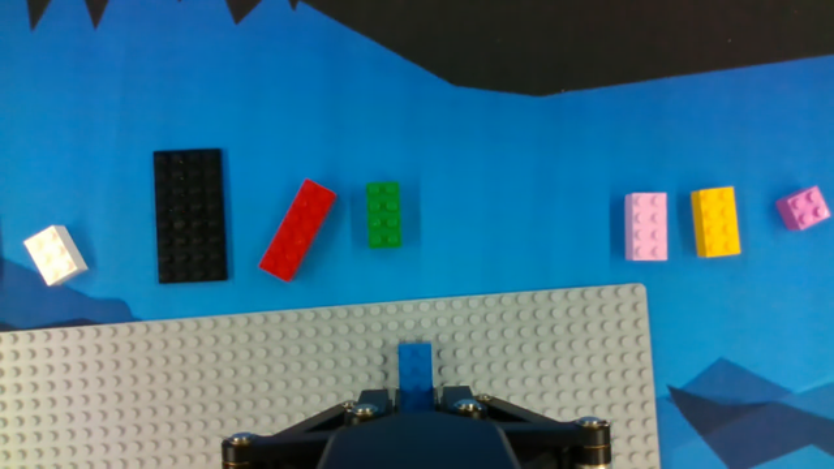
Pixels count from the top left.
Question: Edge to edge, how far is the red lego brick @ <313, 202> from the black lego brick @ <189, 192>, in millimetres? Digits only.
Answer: 18

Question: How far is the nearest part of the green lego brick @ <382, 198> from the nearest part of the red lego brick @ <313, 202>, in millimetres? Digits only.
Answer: 15

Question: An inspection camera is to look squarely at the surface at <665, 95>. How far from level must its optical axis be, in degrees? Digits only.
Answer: 90

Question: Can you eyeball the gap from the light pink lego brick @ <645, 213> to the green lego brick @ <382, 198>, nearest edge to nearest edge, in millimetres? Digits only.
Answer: 109

